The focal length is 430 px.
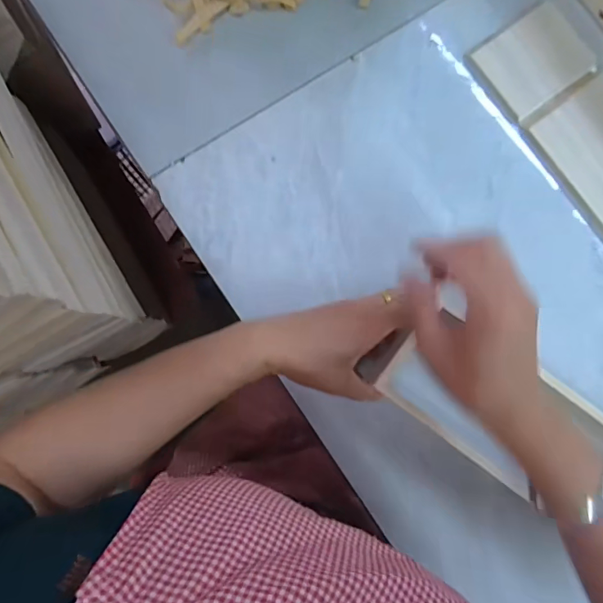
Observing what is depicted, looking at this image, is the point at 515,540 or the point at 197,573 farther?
the point at 515,540

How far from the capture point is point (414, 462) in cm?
42.3

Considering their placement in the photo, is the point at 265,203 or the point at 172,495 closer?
the point at 172,495

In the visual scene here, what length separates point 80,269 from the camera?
0.344 m

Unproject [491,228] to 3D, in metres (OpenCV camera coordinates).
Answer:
(0.201, -0.078, 0.453)

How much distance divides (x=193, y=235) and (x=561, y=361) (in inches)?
16.02

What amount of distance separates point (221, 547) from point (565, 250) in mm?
430

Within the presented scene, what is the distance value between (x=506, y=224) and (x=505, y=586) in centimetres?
35.4

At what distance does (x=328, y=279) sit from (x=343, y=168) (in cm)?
11.8

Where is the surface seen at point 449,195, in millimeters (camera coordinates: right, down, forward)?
(156, -112, 448)

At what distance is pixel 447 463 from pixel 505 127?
348 millimetres

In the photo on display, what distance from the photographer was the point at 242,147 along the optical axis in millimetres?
432

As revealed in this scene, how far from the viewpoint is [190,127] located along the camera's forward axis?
0.427 meters

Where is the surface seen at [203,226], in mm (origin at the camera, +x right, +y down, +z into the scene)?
(-97, -75, 423)

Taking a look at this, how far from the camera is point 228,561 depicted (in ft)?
0.707

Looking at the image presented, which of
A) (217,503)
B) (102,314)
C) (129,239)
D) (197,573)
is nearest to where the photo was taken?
(197,573)

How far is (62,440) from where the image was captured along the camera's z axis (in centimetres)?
29.0

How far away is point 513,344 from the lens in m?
0.270

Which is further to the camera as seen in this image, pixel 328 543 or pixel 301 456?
pixel 301 456

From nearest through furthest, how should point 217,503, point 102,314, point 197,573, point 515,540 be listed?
point 197,573 → point 217,503 → point 102,314 → point 515,540

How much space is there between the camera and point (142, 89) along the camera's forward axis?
1.385ft

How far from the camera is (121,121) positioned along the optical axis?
0.422 metres

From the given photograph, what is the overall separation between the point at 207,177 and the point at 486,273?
0.922 feet
